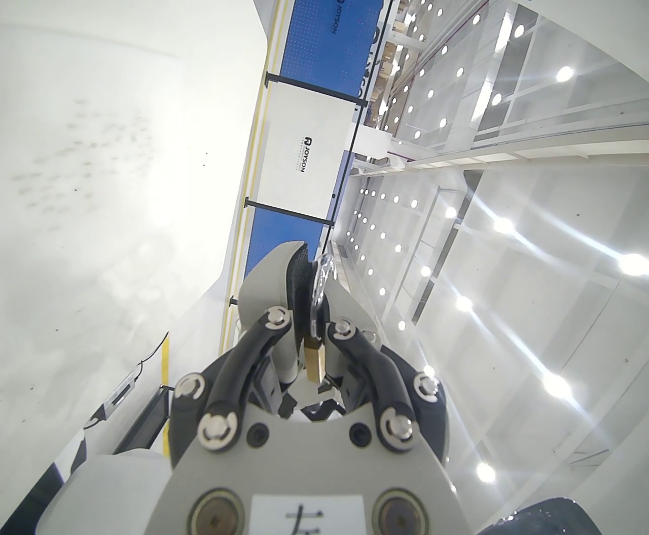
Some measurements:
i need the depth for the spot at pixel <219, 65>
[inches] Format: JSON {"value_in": 13.8}
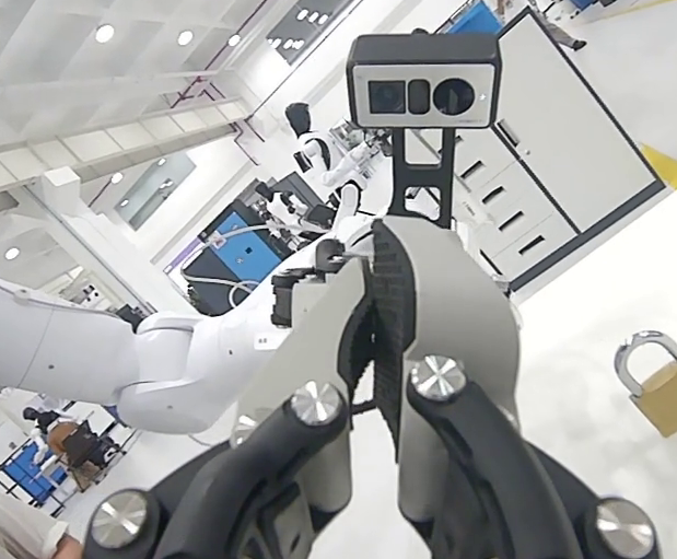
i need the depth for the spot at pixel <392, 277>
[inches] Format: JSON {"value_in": 4.6}
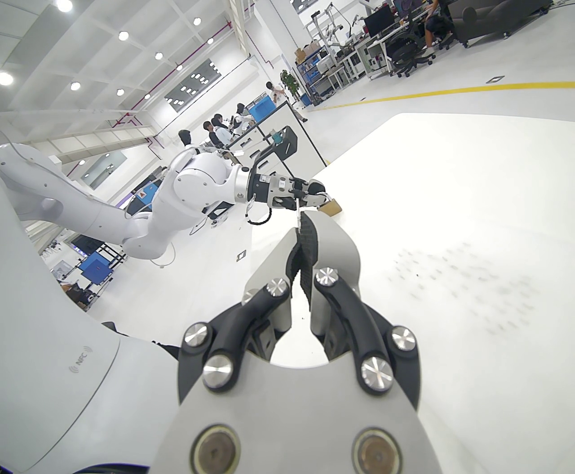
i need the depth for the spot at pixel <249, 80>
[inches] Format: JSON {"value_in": 234.1}
